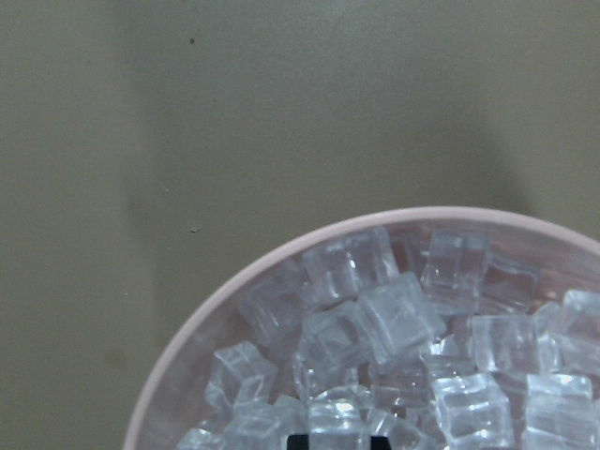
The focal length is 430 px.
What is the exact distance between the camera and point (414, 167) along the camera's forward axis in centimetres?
21.8

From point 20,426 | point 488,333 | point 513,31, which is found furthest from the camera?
point 20,426

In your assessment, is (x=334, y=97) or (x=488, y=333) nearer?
(x=488, y=333)

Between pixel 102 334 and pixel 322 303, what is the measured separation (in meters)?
0.14

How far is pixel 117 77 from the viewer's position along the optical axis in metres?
0.22

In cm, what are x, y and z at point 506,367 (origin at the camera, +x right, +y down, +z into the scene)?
(7.5, 5.3, 15.9)

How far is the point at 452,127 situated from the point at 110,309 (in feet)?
0.66

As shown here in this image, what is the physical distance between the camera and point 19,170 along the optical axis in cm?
22.5

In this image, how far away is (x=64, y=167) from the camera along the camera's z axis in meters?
0.22

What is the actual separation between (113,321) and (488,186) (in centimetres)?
20.7

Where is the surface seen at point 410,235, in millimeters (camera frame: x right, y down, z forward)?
(40, 4, 158)

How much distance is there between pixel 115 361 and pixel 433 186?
19.1cm

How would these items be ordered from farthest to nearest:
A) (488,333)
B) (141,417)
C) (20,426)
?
1. (20,426)
2. (488,333)
3. (141,417)

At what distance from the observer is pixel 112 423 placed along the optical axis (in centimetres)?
23.6

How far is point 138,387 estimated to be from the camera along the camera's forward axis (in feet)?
0.77

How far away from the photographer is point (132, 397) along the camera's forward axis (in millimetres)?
235

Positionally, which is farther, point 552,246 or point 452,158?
point 452,158

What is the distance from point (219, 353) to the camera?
169mm

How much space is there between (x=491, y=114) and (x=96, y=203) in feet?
0.68

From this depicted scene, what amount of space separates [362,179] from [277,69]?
0.226 feet

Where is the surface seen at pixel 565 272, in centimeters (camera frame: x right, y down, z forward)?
(9.1, 1.7, 15.0)

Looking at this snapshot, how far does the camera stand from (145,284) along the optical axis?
0.749 ft

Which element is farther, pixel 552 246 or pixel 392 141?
pixel 392 141
